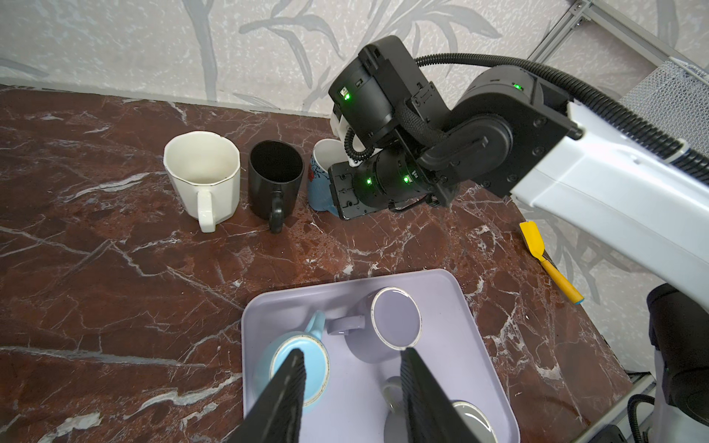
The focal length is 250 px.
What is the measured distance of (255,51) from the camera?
49.1 centimetres

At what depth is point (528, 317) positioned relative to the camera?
51.4cm

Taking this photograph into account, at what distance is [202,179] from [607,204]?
1.504 feet

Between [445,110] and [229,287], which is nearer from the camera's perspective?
[445,110]

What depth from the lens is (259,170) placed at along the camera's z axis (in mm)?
409

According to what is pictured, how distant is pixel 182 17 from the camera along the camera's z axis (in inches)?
16.46

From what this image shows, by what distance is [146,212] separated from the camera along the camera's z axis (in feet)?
1.19

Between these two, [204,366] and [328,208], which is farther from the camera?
[328,208]

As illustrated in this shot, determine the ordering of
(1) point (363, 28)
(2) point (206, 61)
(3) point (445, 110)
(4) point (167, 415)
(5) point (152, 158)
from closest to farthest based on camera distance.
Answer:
(3) point (445, 110) < (4) point (167, 415) < (5) point (152, 158) < (2) point (206, 61) < (1) point (363, 28)

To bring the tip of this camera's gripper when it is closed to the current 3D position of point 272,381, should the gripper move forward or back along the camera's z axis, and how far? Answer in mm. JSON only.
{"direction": "back", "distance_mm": 20}

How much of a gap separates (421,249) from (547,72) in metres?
0.36

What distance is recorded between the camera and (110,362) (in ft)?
0.90

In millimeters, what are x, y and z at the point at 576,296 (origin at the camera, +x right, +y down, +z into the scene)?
(501, 158, 556)

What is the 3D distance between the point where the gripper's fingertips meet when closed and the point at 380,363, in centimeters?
31.1

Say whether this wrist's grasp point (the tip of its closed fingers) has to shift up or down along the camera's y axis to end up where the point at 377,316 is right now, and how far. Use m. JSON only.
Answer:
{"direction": "down", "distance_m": 0.062}

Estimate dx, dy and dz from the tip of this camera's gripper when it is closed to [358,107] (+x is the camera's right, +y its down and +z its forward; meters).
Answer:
(0.005, -0.140, 0.115)

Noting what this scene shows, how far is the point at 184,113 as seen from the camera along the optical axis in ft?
1.56

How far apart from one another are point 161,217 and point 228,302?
0.16 meters

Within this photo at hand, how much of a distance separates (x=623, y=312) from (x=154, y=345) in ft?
3.00

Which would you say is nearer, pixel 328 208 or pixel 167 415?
pixel 167 415

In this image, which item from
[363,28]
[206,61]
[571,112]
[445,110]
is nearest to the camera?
[571,112]

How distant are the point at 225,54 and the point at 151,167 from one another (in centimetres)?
24.7

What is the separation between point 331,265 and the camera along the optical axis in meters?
0.42

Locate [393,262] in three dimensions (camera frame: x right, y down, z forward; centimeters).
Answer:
(7.5, 7.3, 46.8)

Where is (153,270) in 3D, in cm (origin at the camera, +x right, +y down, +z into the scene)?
(-26.5, 6.1, 33.1)

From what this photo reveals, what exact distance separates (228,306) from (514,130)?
1.200 ft

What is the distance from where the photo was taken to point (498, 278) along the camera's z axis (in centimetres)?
54.0
